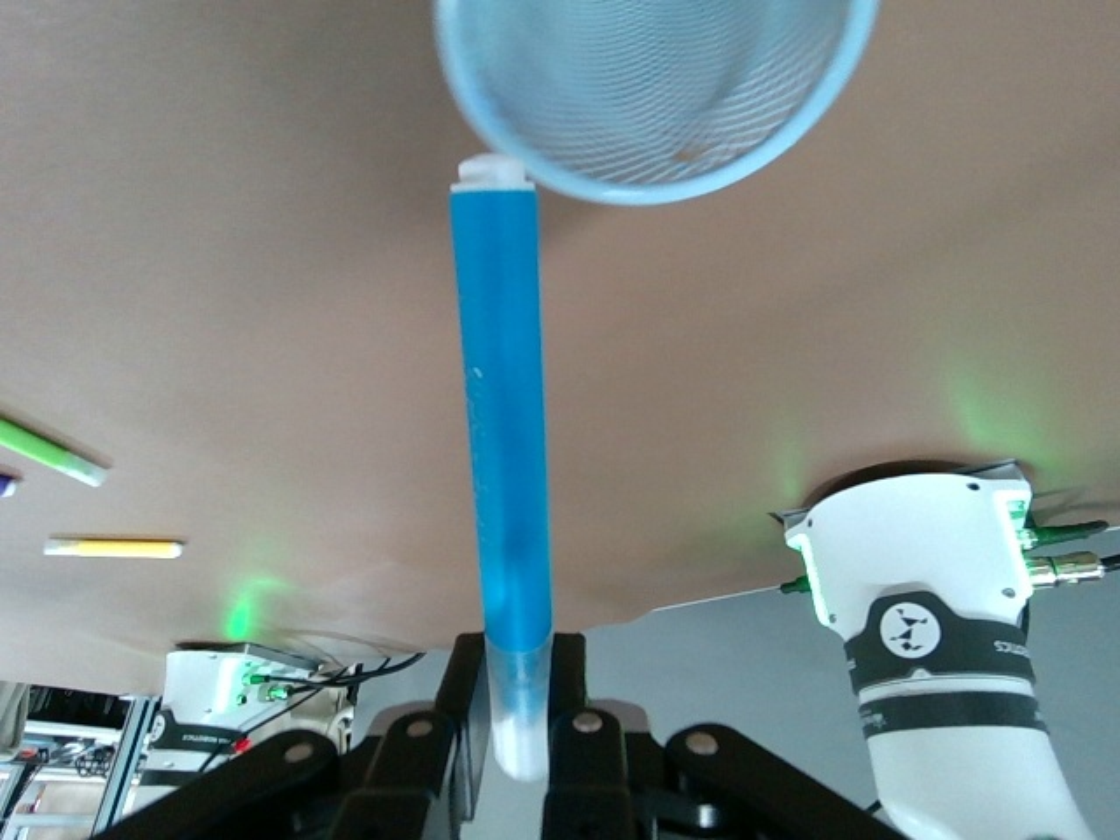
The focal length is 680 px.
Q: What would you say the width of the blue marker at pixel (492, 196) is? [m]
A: around 0.014 m
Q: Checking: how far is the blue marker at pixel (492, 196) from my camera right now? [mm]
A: around 111 mm
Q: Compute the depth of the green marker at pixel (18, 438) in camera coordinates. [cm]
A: around 47.2 cm
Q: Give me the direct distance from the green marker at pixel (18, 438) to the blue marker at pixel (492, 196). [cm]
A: around 52.1 cm
